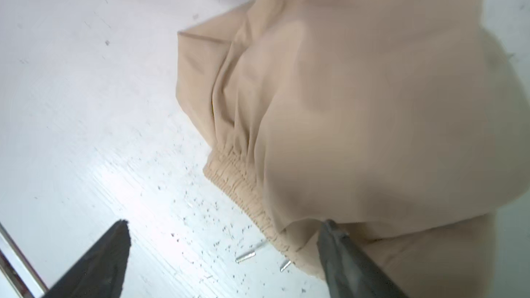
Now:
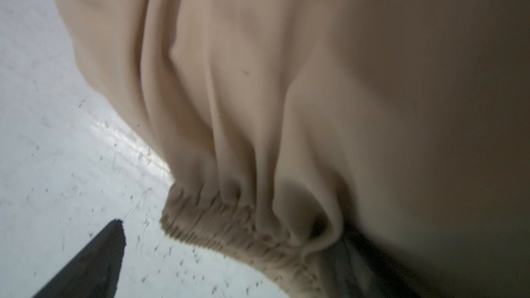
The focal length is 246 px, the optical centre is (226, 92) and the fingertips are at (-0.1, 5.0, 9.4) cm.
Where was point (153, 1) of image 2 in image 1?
[221, 71]
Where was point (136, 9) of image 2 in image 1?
[215, 75]
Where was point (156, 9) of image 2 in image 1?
[223, 76]
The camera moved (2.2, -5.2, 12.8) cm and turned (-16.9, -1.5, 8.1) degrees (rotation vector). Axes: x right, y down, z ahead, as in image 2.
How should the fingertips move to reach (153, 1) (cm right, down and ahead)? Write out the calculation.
Match in image 1: (221, 71)
Lens distortion: small
Without the rotation = (221, 71) rotated by (16.9, 1.5, -8.1) degrees = (219, -5)
Shift in x = 219 - 153 = 66 px
Pixels from centre = 219 - 226 = -7 px
Depth = (focal length * move right - pixels from centre * move ahead) / shift = (246 * 2.2 - (-7) * 12.8) / 66 = (541.2 - (-89.6)) / 66 = 630.8 / 66 = 9.6 cm
Right of the camera ≈ -2.8 cm
Down from the camera ≈ -3.3 cm
From the fingertips = (right, down, depth) - fingertips = (-2.8, -3.3, 9.6) - (-0.1, 5.0, 9.4) = (-2.7, -8.3, 0.2) cm
Between the fingers? no
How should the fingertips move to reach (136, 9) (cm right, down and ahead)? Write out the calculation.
Match in image 1: (215, 75)
Lens distortion: small
Without the rotation = (215, 75) rotated by (16.9, 1.5, -8.1) degrees = (213, 0)
Shift in x = 213 - 136 = 77 px
Pixels from centre = 213 - 226 = -13 px
Depth = (focal length * move right - pixels from centre * move ahead) / shift = (246 * 2.2 - (-13) * 12.8) / 77 = (541.2 - (-166.4)) / 77 = 707.6 / 77 = 9.2 cm
Right of the camera ≈ -3.3 cm
Down from the camera ≈ -2.9 cm
From the fingertips = (right, down, depth) - fingertips = (-3.3, -2.9, 9.2) - (-0.1, 5.0, 9.4) = (-3.2, -7.9, -0.2) cm
Between the fingers? no
